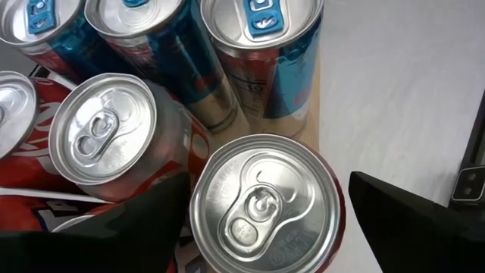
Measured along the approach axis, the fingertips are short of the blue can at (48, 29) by 4 centimeters.
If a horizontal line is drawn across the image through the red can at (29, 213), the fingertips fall above it.
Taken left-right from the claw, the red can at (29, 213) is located 11 centimeters to the left.
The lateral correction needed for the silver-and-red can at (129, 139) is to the left.
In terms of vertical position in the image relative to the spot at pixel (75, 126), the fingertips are further down.
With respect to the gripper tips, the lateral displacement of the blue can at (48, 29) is 11 centimeters to the left.
